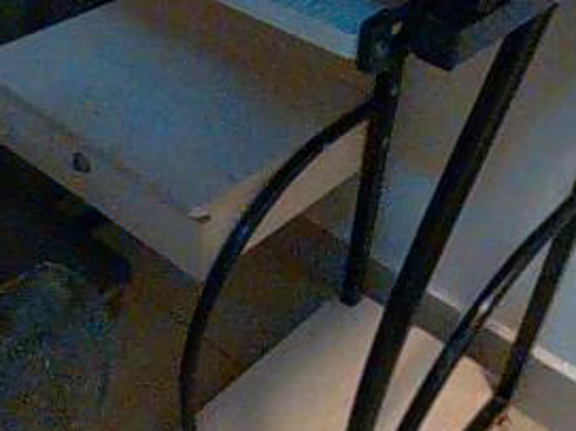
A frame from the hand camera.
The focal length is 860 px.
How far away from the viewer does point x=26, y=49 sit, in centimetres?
91.1 cm.
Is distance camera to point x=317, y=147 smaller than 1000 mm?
Yep.
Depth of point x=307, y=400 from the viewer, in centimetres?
95.0 cm.
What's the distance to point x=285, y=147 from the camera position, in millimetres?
819 mm.
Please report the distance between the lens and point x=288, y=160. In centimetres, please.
81.8 cm.
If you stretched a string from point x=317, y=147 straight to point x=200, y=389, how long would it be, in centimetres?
33.8 cm.
